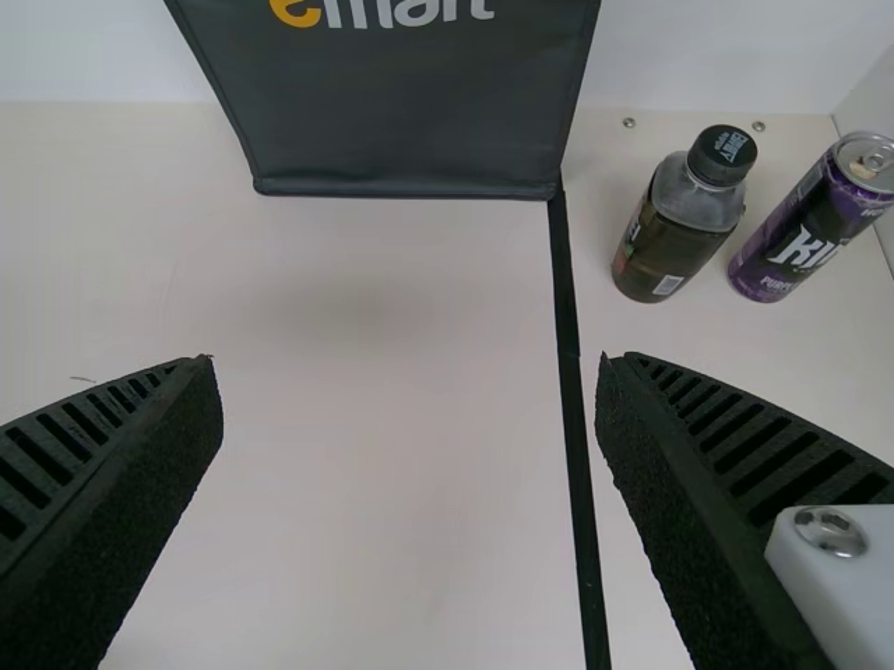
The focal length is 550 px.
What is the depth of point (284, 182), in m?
0.533
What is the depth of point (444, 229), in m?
0.527
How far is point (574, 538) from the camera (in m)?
0.410
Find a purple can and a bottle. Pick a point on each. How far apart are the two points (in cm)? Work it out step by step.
Purple can: at (816, 219), depth ≈ 39.6 cm
Bottle: at (682, 217), depth ≈ 38.7 cm
Gap across the image ≈ 10.3 cm
Depth gap = 39.6 - 38.7 = 0.9 cm
Distance = √(gap across the image² + depth gap²) = √(10.3² + 0.9²) = 10.3 cm
